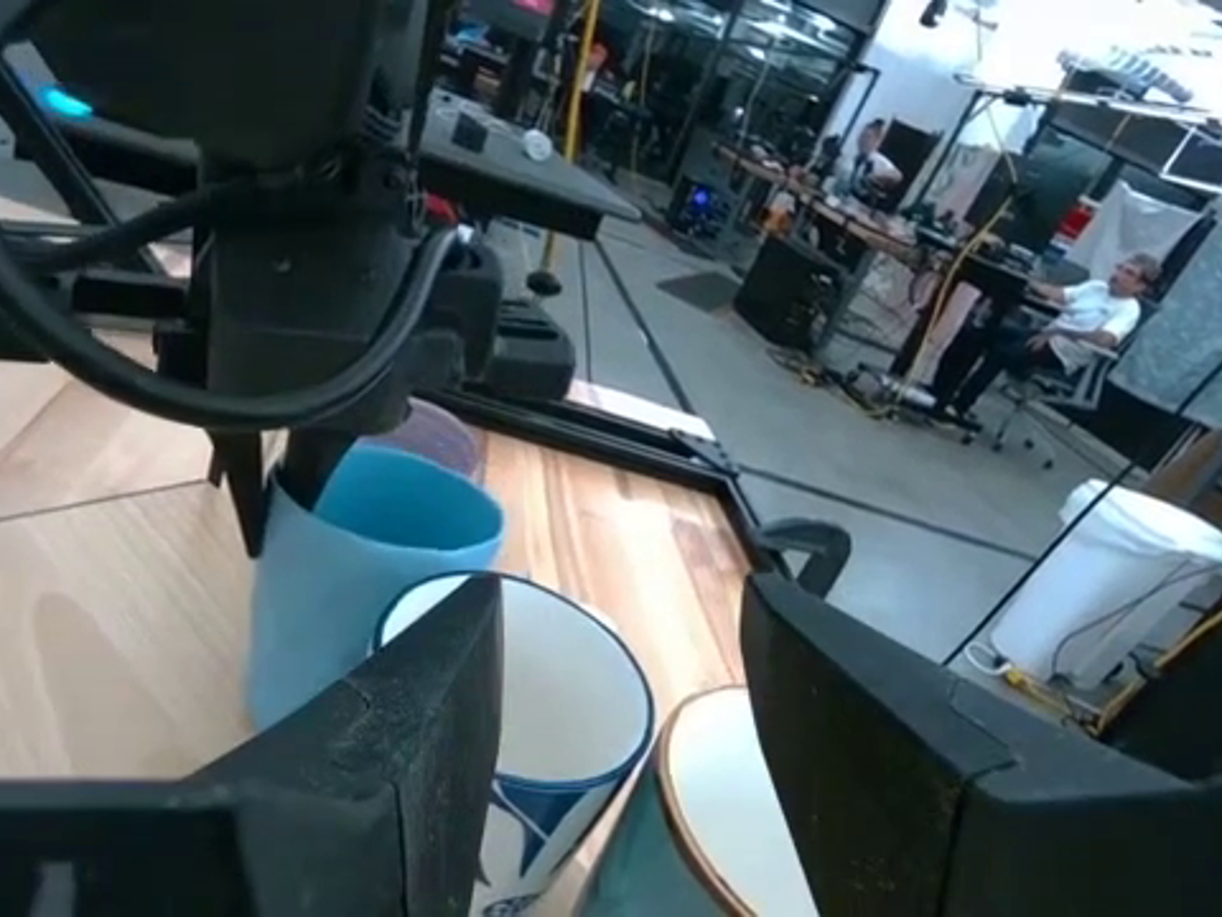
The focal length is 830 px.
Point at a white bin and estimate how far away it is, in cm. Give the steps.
Pixel: (1146, 551)
Opposite edges: (1031, 673), (1189, 515)
Size in the image = sqrt((1189 - 1031)^2 + (673 - 515)^2) = 223 px
True size: about 66.4 cm
Depth = focal length * true size / size in the image = 830 * 66.4 / 223 = 247.1 cm
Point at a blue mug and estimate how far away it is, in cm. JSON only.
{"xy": [403, 526], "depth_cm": 34.1}
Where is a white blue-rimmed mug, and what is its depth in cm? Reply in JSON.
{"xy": [579, 714], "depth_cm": 24.4}
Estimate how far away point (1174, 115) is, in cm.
457.1
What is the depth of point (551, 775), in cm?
22.2
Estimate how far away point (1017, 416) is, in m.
5.231
